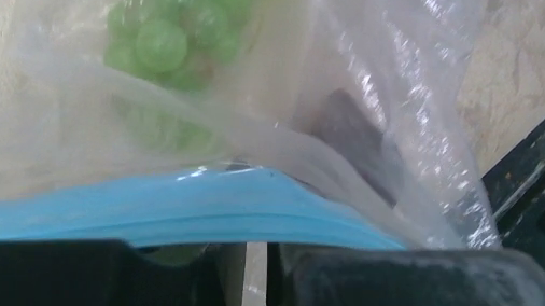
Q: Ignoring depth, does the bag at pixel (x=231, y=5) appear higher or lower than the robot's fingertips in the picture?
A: The bag at pixel (x=231, y=5) is higher in the picture.
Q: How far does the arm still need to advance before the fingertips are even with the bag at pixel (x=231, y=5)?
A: The approach-axis offset between the TCP and the bag at pixel (x=231, y=5) is 8.2 cm.
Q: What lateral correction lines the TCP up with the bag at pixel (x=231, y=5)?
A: I need to move sideways to line up with the bag at pixel (x=231, y=5), and the move is 1.5 cm left.
